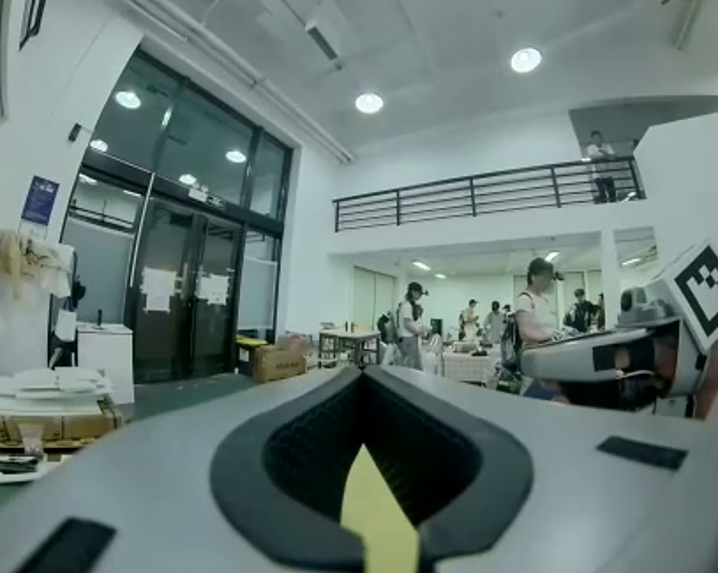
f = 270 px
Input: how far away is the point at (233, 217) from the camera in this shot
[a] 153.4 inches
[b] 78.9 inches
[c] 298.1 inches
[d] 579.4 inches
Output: [a] 153.4 inches
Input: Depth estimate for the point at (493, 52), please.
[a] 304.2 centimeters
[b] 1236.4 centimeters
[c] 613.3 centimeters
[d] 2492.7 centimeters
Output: [a] 304.2 centimeters
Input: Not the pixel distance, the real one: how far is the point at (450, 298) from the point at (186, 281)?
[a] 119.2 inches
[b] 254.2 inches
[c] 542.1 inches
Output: [b] 254.2 inches
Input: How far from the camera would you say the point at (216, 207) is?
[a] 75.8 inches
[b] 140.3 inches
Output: [b] 140.3 inches
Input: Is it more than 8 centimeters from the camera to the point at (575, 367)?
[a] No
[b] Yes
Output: [b] Yes
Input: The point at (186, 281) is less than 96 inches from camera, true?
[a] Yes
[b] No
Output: [b] No
